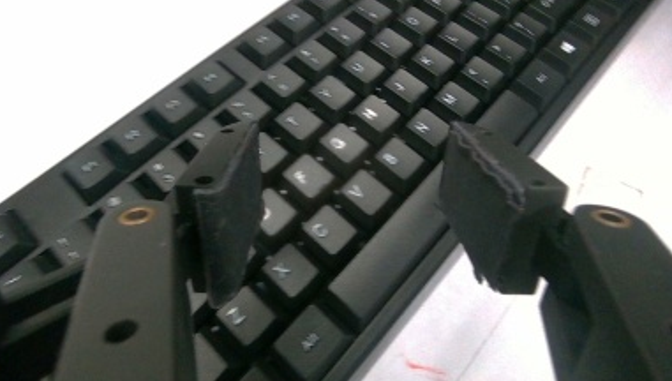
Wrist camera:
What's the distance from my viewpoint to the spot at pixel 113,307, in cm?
around 5.5 cm
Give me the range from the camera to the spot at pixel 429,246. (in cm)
around 13.1 cm
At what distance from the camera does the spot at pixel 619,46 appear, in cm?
around 19.7 cm
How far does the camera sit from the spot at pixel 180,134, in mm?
around 147 mm
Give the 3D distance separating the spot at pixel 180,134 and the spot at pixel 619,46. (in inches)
around 8.6 in
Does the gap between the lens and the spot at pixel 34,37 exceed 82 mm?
yes
